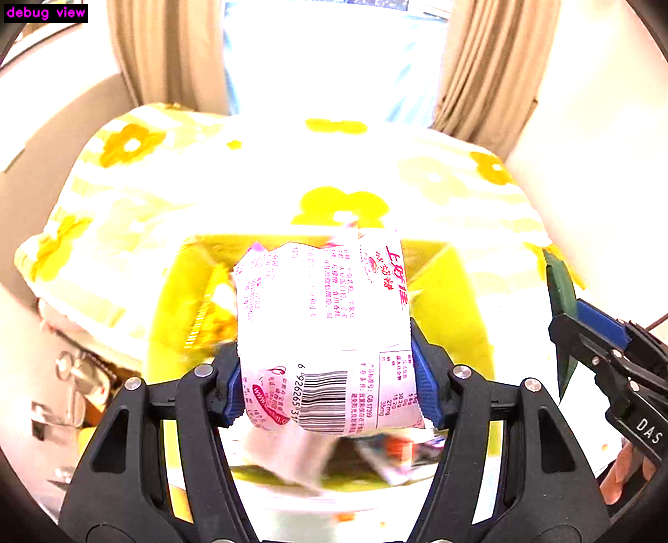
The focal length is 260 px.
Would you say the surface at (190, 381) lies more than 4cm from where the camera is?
Yes.

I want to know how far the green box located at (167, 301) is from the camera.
~21cm.

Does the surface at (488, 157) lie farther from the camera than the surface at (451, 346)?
Yes.

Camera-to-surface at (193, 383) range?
~7cm.

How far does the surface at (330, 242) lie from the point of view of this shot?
~26cm.

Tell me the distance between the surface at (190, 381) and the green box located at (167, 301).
~19cm.

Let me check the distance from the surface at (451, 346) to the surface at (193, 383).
~27cm.

